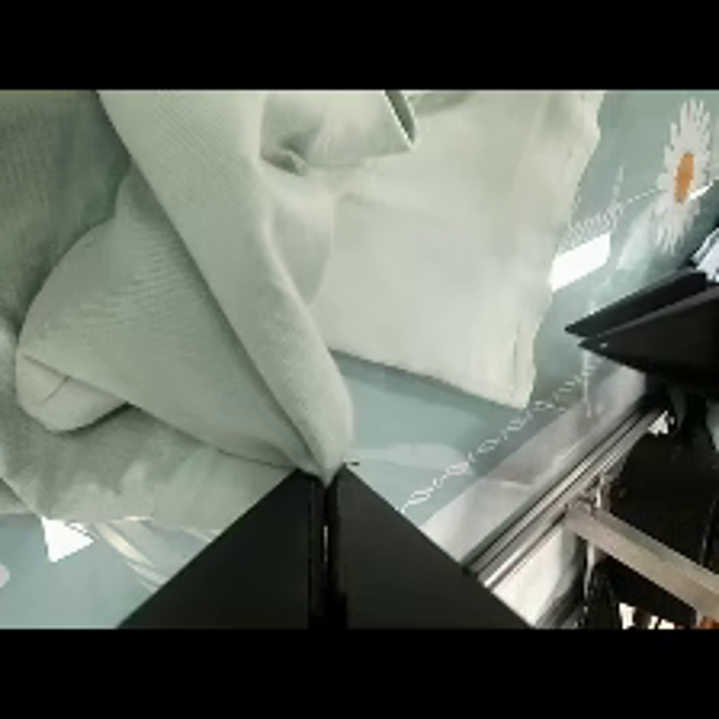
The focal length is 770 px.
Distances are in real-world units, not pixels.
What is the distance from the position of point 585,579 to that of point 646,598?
4.6cm

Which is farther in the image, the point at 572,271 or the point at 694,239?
the point at 694,239

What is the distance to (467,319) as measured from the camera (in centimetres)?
39.1

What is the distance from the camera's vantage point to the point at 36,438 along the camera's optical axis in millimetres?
206

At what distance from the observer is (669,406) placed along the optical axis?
66.2 centimetres

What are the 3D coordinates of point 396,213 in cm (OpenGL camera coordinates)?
(2.6, 6.8, -33.1)

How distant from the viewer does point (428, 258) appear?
1.164ft

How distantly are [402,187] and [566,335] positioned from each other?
22.7 centimetres

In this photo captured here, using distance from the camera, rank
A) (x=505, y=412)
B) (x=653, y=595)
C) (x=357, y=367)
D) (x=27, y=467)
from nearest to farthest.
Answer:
(x=27, y=467) < (x=357, y=367) < (x=505, y=412) < (x=653, y=595)

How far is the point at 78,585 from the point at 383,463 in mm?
166

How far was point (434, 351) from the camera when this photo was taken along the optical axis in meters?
0.38

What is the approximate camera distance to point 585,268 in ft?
1.68

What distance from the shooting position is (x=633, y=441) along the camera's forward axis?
618 mm

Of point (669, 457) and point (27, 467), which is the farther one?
point (669, 457)

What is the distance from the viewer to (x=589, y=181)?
0.49m

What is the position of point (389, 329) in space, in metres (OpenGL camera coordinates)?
(0.025, 0.019, -0.344)

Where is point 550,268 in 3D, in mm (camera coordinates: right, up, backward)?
(125, 60, -447)

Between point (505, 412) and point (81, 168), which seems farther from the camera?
point (505, 412)

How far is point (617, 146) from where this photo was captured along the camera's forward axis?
509 millimetres

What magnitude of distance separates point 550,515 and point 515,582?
51 mm

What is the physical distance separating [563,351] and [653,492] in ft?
0.49

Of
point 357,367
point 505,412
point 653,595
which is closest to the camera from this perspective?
point 357,367

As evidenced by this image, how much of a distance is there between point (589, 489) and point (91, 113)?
18.33 inches
